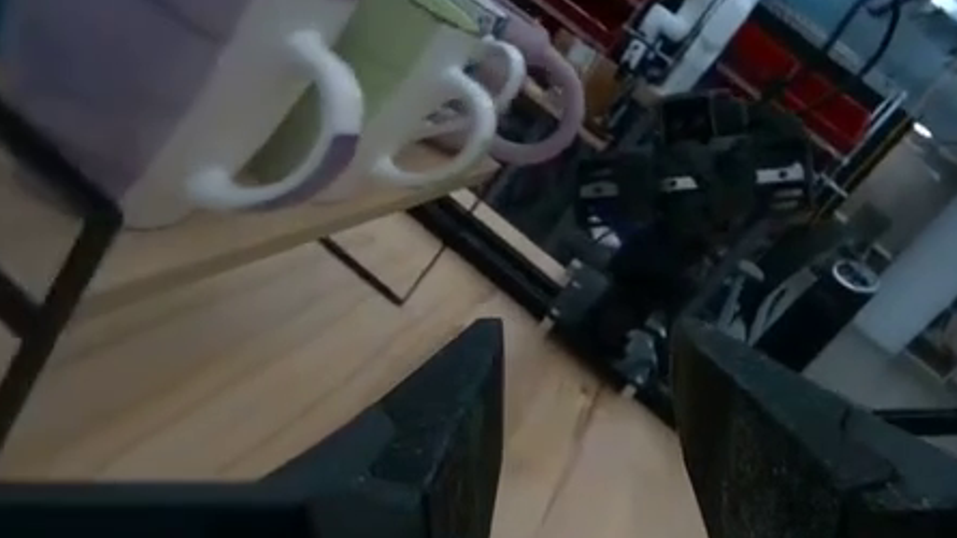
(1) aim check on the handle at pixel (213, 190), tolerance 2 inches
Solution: Nope.
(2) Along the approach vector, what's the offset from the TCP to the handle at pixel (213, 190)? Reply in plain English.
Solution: Around 4.3 inches to go.
